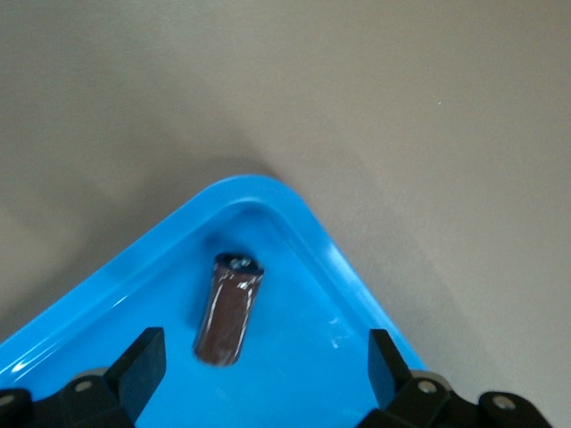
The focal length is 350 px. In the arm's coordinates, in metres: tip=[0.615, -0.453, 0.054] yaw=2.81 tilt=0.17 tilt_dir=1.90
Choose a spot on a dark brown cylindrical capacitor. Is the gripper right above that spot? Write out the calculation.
Dark brown cylindrical capacitor: pixel (238, 274)
Going straight down, the gripper lands at: (262, 295)
Error right in the image ≈ -0.013 m
Error up in the image ≈ 0.025 m
Image right, in the arm's axes = (cos(yaw), sin(yaw)) = (cos(2.81), sin(2.81)) = (-0.946, 0.326)
Image up, in the arm's axes = (-sin(yaw), cos(yaw)) = (-0.326, -0.946)
Move = error right × image right + error up × image up = -0.013 × (-0.946, 0.326) + 0.025 × (-0.326, -0.946) = (0.004, -0.028) m
Target = tip + move = (0.615, -0.453) + (0.004, -0.028) = (0.619, -0.481) m
Length of the move = √(0.004² + (-0.028)²) = 0.028 m
Lined up (within 0.02 m)? 0.028 ≥ 0.02, so no
